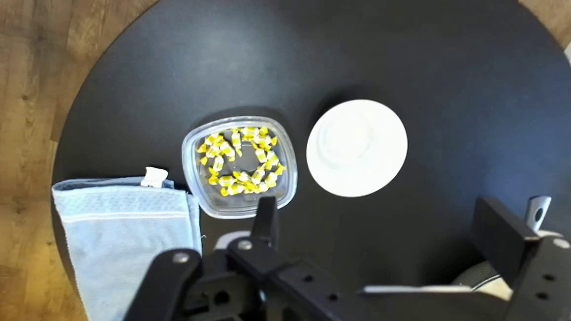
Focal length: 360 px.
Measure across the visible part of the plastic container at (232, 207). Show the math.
Actual size ~ 18.1 cm
Edge pixels: (186, 180), (294, 153)
Apparent size = sqrt((294 - 186)**2 + (180 - 153)**2) = 111 px
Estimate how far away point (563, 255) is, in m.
0.11
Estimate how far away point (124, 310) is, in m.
0.72
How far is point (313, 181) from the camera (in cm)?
66.7
